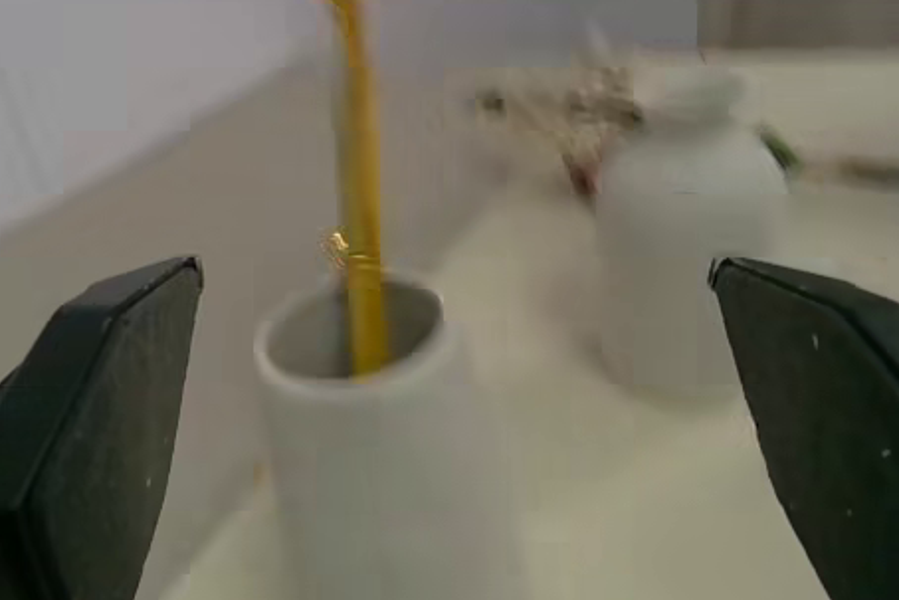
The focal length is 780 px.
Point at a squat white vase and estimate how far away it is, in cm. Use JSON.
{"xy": [690, 195], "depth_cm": 30.9}
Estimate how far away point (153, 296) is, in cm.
8.7
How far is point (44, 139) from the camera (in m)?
0.705
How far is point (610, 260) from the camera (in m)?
0.340
